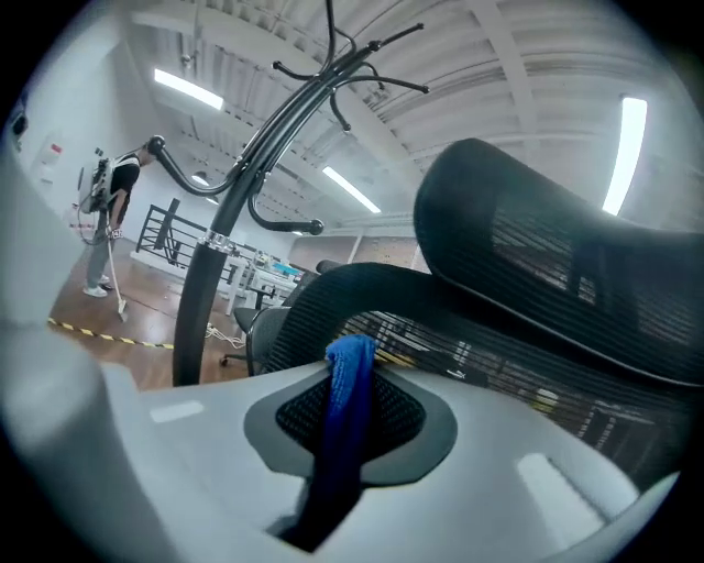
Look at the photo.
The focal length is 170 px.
Along the camera's viewing axis, pixel (243, 145) is 253.1 centimetres out.
The z-distance from the camera to pixel (267, 278) is 160.7 centimetres.
Relative to the camera, pixel (343, 276) sits at a depth of 14.1 centimetres.
Seen from the camera, pixel (327, 136) lies at a depth of 210.6 centimetres.
The z-distance from the camera to pixel (428, 190) is 9.0 centimetres.
The image puts pixel (490, 327) at a depth of 8.6 centimetres.
The straight-line distance between pixel (327, 136) and pixel (428, 190) is 299.5 centimetres.
The 3D distance between pixel (243, 145) and pixel (490, 327) comes to 446.4 centimetres.
